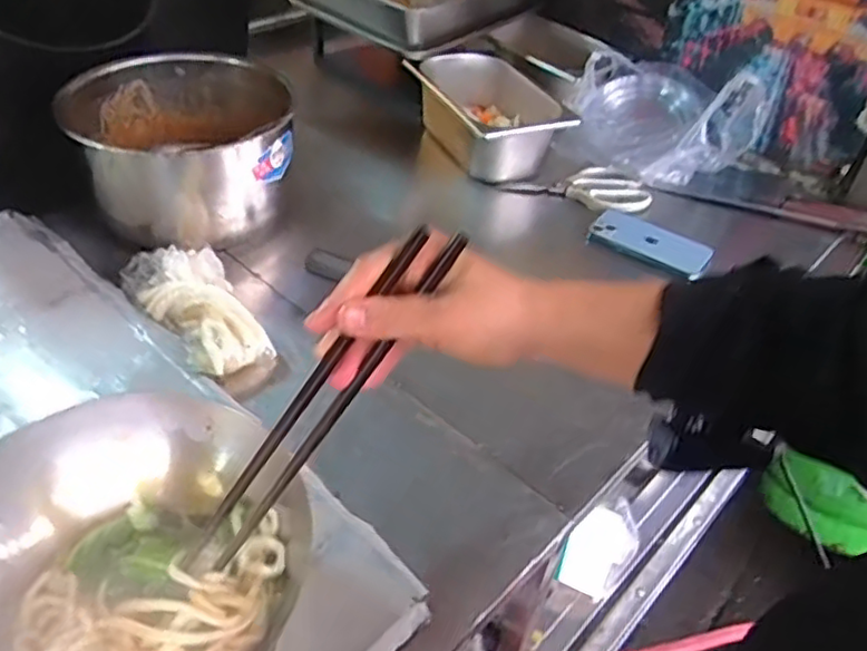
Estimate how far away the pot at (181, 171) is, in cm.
82.2
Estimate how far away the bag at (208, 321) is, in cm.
71.1
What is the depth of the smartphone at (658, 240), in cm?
88.7
